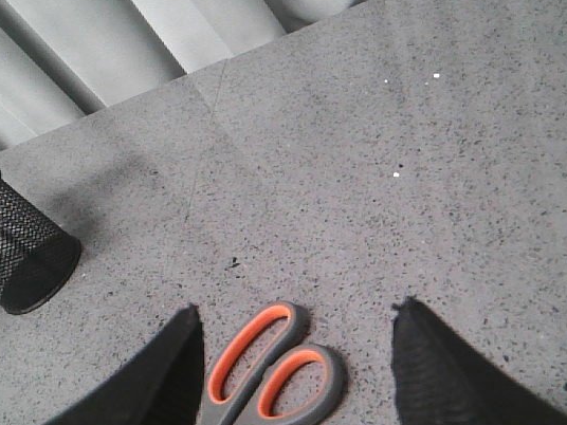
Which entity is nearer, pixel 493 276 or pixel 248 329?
pixel 493 276

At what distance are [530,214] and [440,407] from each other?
223mm

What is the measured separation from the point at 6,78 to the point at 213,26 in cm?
26.6

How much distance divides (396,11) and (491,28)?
109mm

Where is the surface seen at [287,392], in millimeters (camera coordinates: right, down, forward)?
(2, 96, 280)

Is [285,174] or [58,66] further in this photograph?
[58,66]

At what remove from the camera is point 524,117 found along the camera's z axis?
322mm

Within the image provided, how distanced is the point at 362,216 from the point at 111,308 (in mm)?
203

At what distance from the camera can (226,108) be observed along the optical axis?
51.2 cm

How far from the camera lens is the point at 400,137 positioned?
14.36 inches

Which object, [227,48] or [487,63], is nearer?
[487,63]

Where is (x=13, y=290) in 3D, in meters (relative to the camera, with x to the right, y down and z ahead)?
(-0.218, 0.063, 0.432)

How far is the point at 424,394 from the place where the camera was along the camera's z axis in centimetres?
9.2

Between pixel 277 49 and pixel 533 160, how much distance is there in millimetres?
319

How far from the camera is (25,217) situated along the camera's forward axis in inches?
16.88

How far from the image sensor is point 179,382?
0.296 ft

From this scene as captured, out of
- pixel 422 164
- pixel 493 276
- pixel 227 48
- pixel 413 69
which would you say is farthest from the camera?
pixel 227 48

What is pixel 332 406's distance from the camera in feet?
0.853

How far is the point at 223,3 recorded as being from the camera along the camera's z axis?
0.538 m

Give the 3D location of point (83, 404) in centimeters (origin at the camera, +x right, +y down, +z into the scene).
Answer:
(-2.9, 2.8, 7.7)

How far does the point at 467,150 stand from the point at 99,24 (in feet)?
1.421

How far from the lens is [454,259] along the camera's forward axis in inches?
11.09

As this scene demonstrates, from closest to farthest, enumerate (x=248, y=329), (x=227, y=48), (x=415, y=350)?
1. (x=415, y=350)
2. (x=248, y=329)
3. (x=227, y=48)
